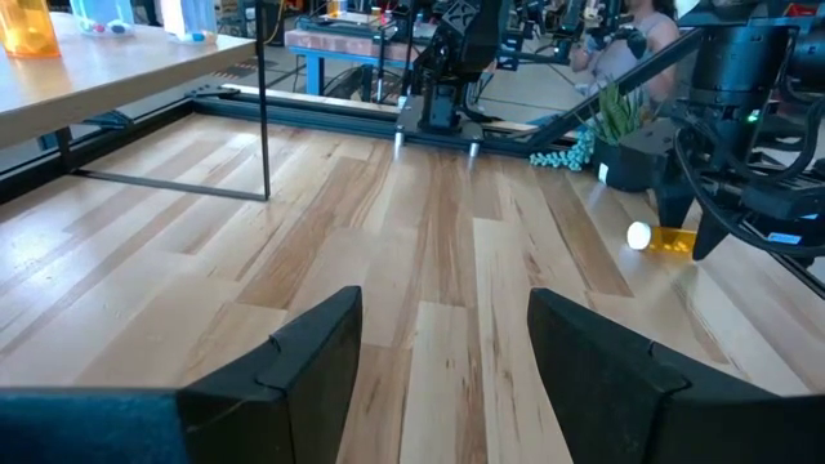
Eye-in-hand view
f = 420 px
the light blue bottle at column 107, row 25 L/R of the gripper: Left.
the white cap at column 640, row 232 L/R of the gripper: Right.
Cam view up-or-down from the tool axis for the light blue bottle at column 107, row 25: Up.
fingers to the white cap at column 640, row 232 forward along the gripper's axis: 0.297 metres.
